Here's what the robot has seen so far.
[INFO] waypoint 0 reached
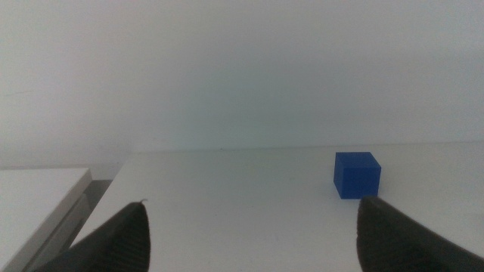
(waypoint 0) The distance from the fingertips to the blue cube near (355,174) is 37.5 cm.
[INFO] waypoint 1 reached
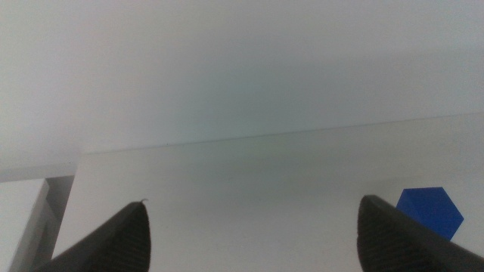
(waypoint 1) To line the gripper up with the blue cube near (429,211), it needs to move 22.2 cm to the right.
